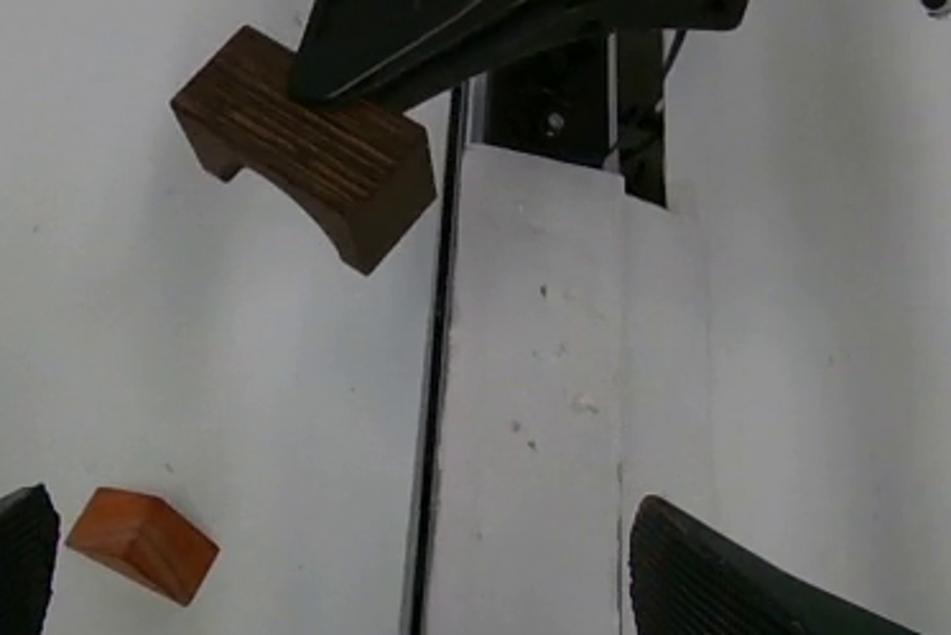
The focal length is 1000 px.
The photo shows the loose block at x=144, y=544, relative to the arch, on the left.
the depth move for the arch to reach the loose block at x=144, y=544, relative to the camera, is farther
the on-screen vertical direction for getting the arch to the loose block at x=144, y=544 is down
